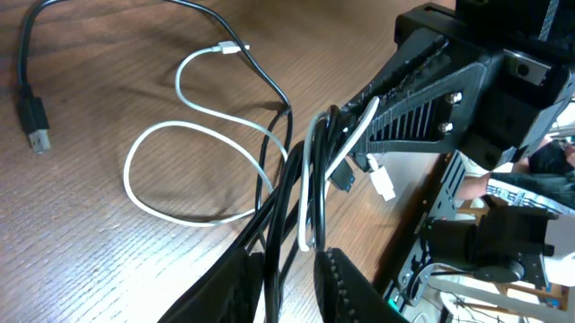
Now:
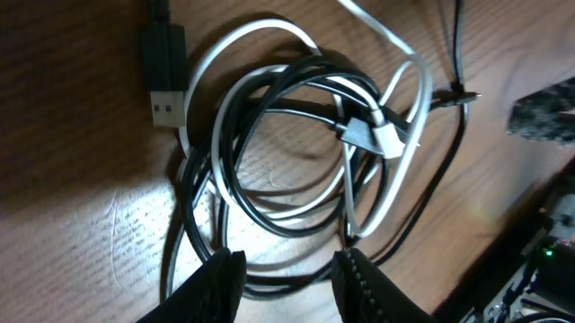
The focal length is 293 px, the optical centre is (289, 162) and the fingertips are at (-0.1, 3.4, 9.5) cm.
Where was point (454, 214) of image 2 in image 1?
[349, 212]
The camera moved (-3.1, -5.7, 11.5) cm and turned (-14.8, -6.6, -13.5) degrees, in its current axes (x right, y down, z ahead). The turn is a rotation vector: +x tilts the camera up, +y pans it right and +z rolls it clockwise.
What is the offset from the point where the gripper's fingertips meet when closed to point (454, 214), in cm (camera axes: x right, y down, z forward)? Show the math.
Match in image 1: (349, 212)
Lens distortion: small
With the camera's turn undone = (349, 212) rotated by (14.8, 6.6, 13.5) degrees = (379, 154)
Disparity in x = 379 - 454 = -75 px
Pixels from centre = 379 - 289 = 90 px
Depth = (focal length × move right - pixels from centre × move ahead) / disparity = (293 × (-3.1) - 90 × 11.5) / (-75) = (-908.3 - 1035) / (-75) = -1943.3 / (-75) = 25.9 cm
Right of the camera = (x - centre x) × depth / focal length = (454 - 289) × 25.9 / 293 = 14.6 cm
Down from the camera = (y - centre y) × depth / focal length = (214 - 162) × 25.9 / 293 = 4.6 cm
Offset = (right, down, depth) - fingertips = (14.6, 4.6, 25.9) - (-0.1, 3.4, 9.5) = (14.7, 1.2, 16.4) cm
If I closed now, would that point be between the fingertips? no
